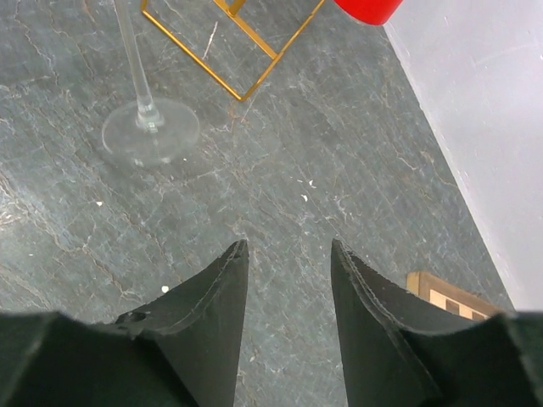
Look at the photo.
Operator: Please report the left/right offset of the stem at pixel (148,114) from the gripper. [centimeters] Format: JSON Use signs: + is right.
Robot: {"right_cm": -14.7}
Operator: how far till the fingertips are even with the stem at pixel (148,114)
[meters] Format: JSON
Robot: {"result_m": 0.227}
